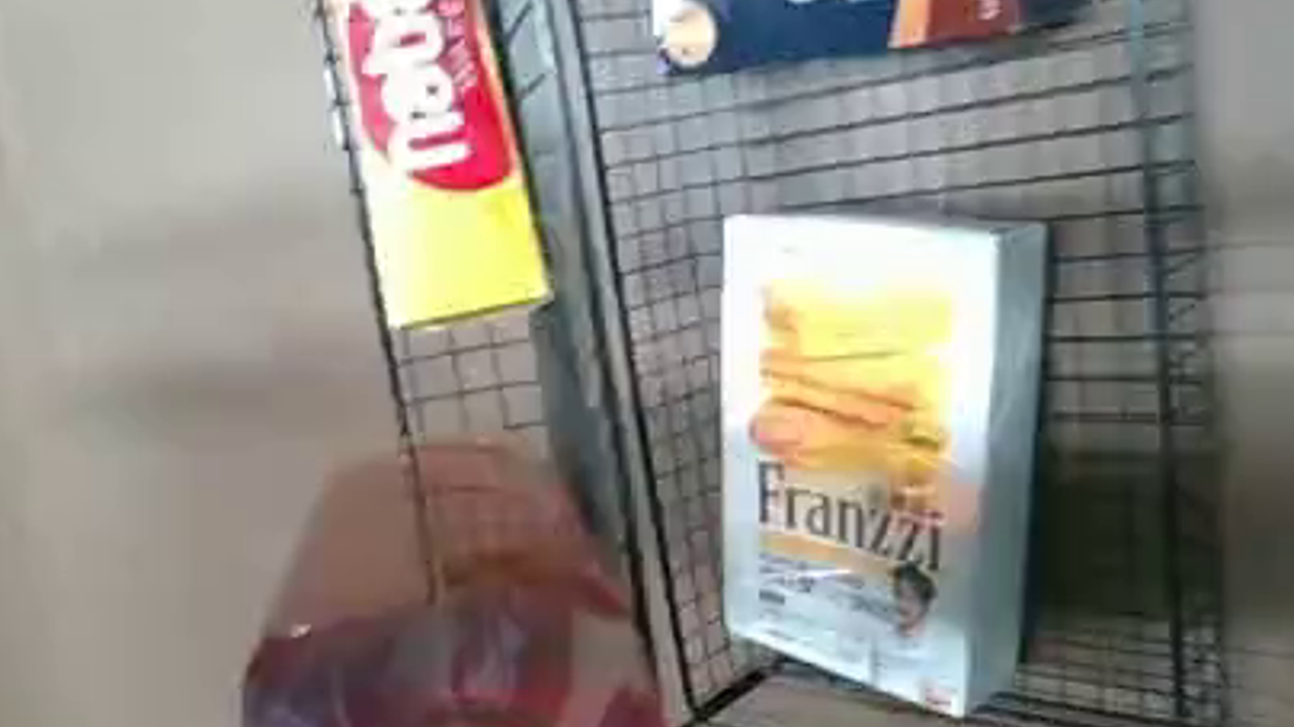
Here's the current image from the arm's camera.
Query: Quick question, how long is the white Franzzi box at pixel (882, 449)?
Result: About 157 mm.
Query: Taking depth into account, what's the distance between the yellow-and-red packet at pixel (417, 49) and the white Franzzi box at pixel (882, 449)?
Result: It comes to 208 mm.
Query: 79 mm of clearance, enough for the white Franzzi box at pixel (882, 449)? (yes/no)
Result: no
